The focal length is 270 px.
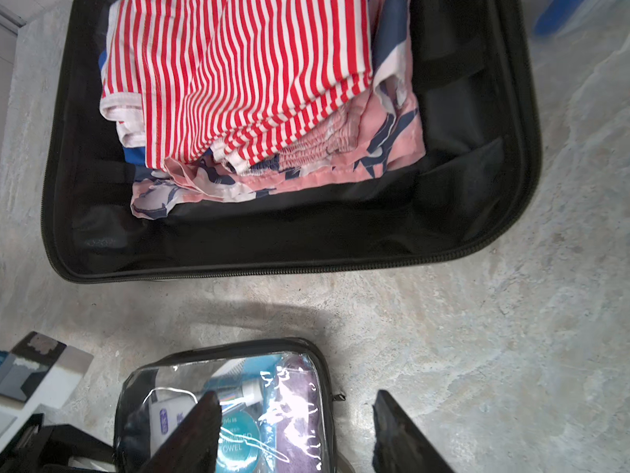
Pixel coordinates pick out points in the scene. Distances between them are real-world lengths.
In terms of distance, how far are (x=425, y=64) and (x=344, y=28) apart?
64mm

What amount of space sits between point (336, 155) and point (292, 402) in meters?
0.199

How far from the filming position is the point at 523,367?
0.214 meters

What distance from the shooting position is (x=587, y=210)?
218 mm

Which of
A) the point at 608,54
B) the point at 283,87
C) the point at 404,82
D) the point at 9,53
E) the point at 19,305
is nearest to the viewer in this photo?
the point at 404,82

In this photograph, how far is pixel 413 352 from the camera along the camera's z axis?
0.236 meters

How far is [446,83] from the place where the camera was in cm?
18.6

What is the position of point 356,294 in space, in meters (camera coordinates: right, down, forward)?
(0.039, 0.054, 0.257)

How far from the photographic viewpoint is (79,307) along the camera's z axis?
0.381 m

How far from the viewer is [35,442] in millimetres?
186

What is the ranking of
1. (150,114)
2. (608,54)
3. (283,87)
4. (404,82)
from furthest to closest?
(150,114) > (608,54) > (283,87) > (404,82)

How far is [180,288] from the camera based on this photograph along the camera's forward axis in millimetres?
323

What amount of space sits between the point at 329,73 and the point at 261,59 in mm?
71

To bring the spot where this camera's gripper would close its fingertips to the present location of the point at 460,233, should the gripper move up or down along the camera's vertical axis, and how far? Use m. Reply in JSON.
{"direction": "up", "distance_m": 0.057}

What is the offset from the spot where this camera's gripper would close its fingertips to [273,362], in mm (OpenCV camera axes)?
(-27, 47, 131)

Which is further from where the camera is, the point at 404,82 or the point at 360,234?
the point at 360,234

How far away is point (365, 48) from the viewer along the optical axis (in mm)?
166

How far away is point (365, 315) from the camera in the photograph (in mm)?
252

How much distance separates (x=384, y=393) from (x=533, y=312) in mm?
192

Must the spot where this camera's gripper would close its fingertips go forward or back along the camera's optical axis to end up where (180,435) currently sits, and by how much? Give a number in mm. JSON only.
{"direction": "back", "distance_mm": 27}

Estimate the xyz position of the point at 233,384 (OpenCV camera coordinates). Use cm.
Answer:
(-7.3, 12.3, 22.3)

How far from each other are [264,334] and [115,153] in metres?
0.253

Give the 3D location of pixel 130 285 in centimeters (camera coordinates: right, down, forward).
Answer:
(-26.3, 6.6, 35.1)

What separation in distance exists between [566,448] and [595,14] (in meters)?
0.296

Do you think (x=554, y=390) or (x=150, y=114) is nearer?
(x=554, y=390)

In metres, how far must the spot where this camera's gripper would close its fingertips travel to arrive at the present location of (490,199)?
0.149
